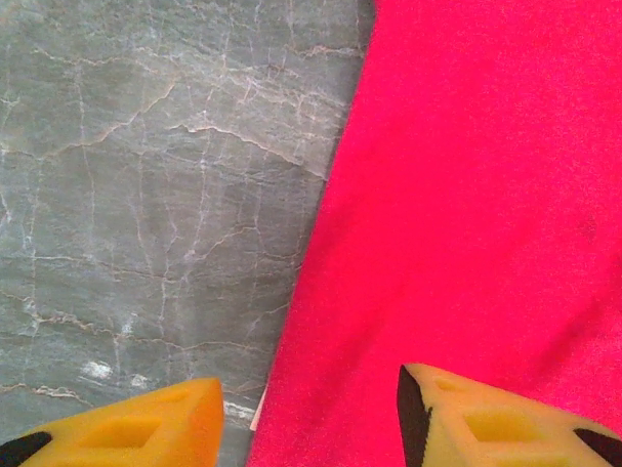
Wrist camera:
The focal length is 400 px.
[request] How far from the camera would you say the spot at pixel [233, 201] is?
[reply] Approximately 13.9cm.
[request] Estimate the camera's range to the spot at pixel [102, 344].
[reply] Approximately 13.9cm.
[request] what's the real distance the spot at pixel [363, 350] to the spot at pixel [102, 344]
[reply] Approximately 9.2cm.
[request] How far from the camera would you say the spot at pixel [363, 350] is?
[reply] Approximately 14.2cm.
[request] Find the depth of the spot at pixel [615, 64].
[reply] Approximately 14.4cm.
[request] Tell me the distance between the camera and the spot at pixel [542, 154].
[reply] Approximately 14.3cm.
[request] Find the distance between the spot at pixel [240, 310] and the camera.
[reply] Approximately 14.3cm.
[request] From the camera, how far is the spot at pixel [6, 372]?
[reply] Approximately 13.7cm.
